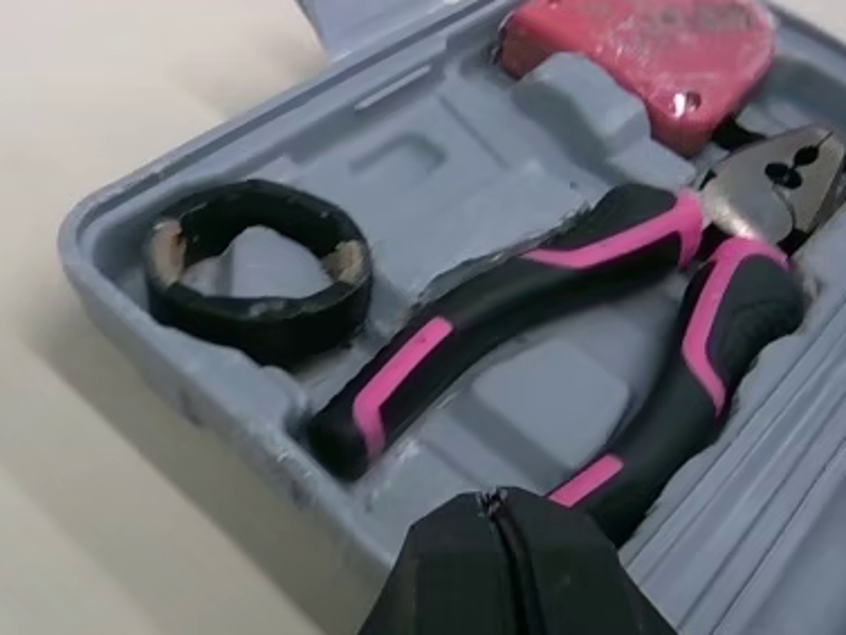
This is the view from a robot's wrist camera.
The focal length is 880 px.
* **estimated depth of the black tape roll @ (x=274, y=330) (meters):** 0.156
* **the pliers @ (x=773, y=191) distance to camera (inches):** 8.0
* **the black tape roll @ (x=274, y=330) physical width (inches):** 1.7
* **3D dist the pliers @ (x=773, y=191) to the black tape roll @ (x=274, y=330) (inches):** 4.9
